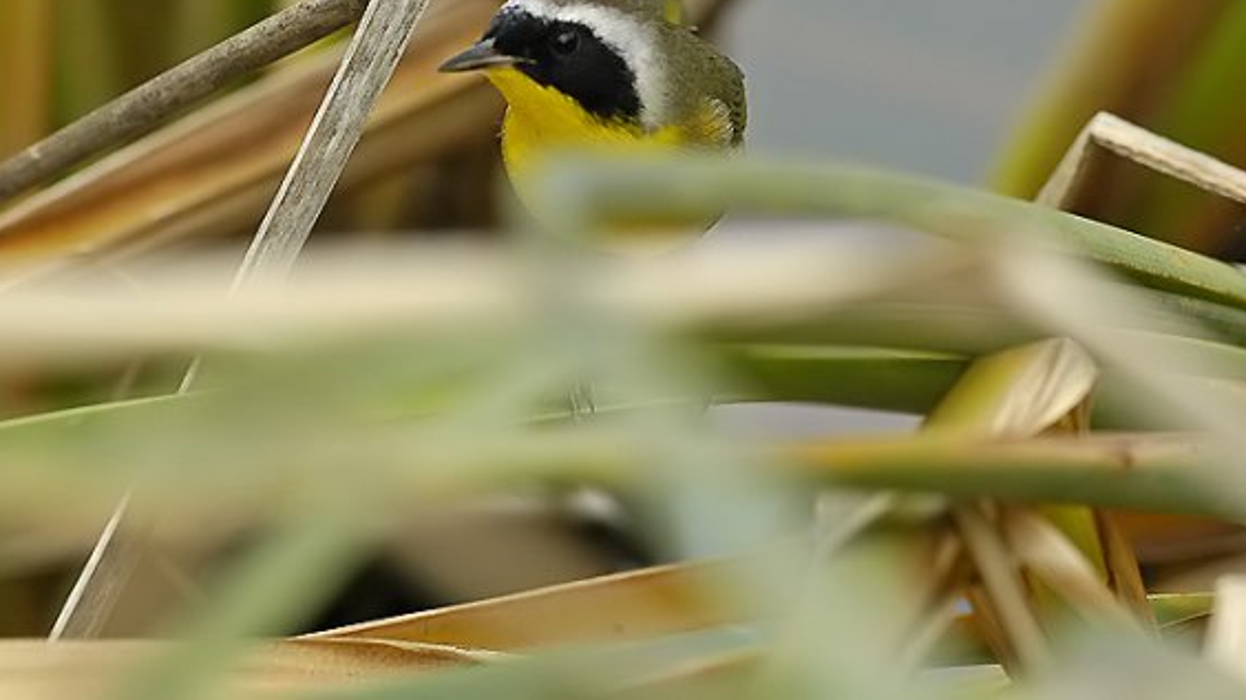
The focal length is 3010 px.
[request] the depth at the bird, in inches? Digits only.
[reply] 21.3
